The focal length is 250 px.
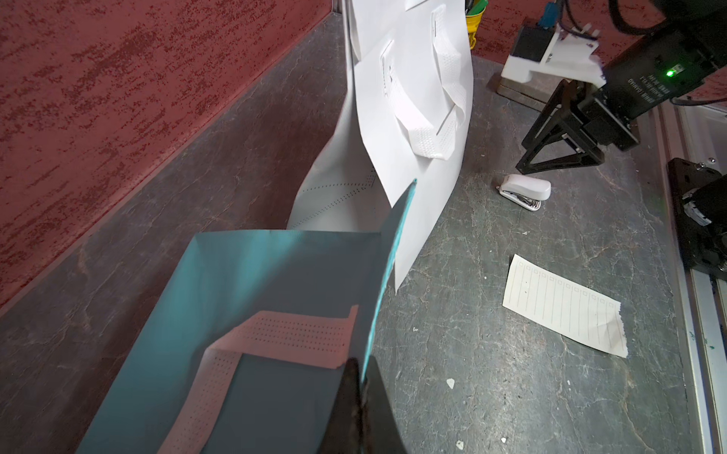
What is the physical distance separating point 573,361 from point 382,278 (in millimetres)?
323

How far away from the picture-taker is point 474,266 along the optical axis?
0.33 m

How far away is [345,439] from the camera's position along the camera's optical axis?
6.1 centimetres

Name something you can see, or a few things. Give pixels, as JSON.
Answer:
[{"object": "teal bag", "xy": [256, 294]}]

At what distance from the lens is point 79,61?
11.04 inches

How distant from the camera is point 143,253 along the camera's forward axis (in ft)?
1.06

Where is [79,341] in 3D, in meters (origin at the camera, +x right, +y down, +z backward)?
(-0.302, 0.117, -0.274)

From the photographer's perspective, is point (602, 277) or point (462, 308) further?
point (602, 277)

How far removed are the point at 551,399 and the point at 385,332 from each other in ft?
0.60

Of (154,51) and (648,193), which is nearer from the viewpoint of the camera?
(154,51)

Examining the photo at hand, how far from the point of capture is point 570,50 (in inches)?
10.11

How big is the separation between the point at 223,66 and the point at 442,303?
1.649 ft

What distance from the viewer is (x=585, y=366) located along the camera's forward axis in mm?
284

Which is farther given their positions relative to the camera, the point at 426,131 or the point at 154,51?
the point at 154,51

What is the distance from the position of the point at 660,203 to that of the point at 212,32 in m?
0.74

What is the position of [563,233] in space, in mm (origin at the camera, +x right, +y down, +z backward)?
(288, 11, -363)

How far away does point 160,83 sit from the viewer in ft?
1.19

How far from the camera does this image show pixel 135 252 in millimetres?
323
